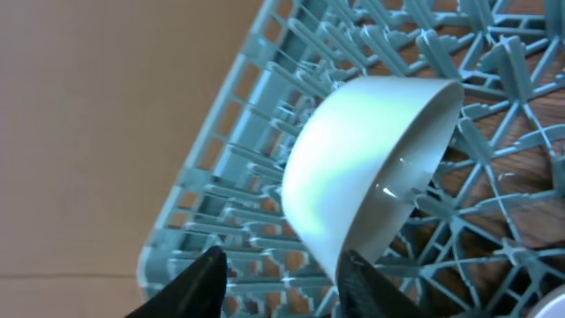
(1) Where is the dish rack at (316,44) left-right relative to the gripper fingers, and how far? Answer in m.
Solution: right 0.040 m
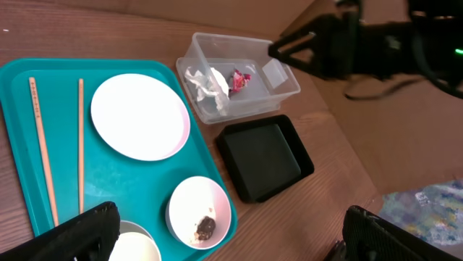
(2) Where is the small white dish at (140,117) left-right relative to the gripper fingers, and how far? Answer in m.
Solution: left 0.178 m
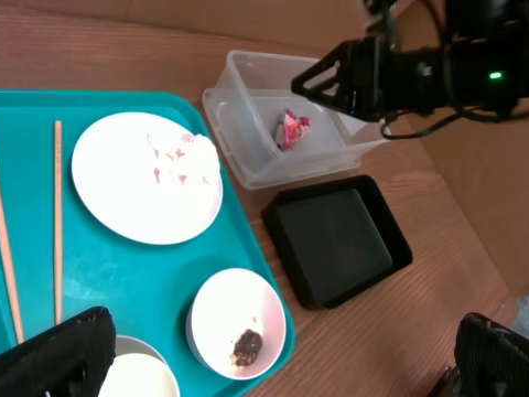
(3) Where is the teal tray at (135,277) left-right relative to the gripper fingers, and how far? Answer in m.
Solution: left 0.170 m
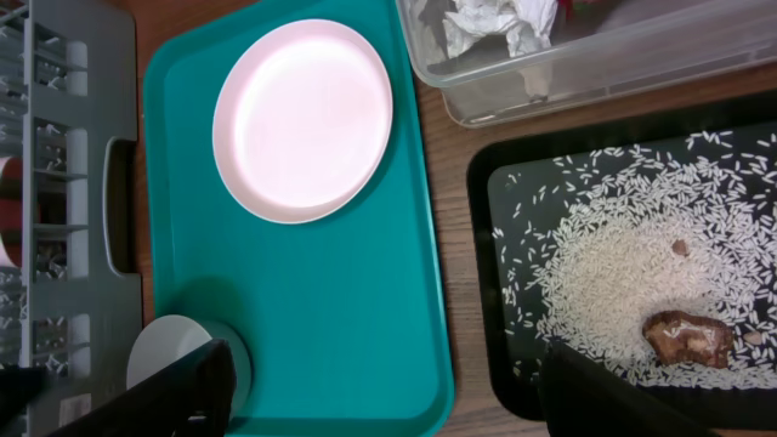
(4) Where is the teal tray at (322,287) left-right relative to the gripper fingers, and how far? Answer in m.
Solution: left 0.058 m
